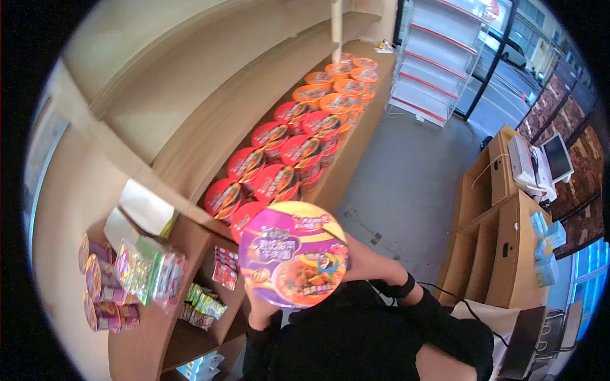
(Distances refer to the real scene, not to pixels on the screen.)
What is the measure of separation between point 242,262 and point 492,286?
1034 mm

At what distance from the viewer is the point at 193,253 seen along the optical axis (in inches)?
17.29

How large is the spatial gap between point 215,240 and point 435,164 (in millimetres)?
1923

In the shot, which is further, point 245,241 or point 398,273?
point 398,273

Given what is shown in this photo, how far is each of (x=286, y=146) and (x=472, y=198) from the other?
1296 millimetres

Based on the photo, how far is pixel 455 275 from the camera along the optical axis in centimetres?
97.6

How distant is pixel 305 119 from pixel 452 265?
1.300 metres

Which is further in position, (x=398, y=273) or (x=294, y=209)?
(x=398, y=273)

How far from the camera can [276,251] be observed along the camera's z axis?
23.2 cm

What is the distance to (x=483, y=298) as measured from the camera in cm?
58.8

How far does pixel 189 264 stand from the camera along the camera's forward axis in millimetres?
426

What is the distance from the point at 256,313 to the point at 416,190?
65.28 inches

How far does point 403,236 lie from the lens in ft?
4.610

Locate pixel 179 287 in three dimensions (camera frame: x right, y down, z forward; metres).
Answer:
(-0.382, 0.244, 0.393)

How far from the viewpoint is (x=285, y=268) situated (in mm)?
225

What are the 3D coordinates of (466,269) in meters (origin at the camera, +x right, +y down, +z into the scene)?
(0.928, 0.447, 0.908)

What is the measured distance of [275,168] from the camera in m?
0.588

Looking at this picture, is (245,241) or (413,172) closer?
(245,241)

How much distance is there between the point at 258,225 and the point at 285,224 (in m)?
0.037

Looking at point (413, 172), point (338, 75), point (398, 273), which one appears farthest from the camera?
point (413, 172)

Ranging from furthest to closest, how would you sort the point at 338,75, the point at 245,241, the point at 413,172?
the point at 413,172 > the point at 338,75 > the point at 245,241

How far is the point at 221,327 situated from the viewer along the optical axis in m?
0.727

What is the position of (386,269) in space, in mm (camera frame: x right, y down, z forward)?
(125, 132, 333)
